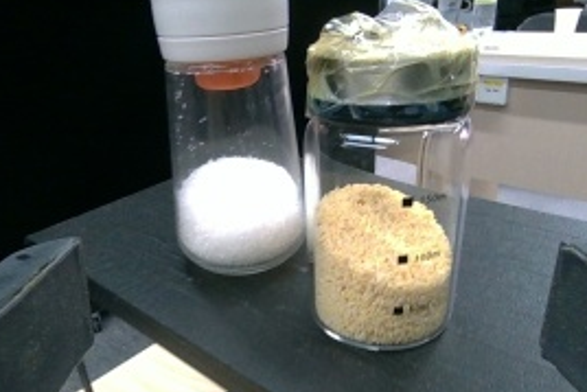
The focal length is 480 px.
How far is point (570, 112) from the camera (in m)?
1.366
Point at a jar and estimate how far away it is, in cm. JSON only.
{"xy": [390, 106], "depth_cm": 14.1}
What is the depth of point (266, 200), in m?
0.218
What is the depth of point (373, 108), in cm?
14.3
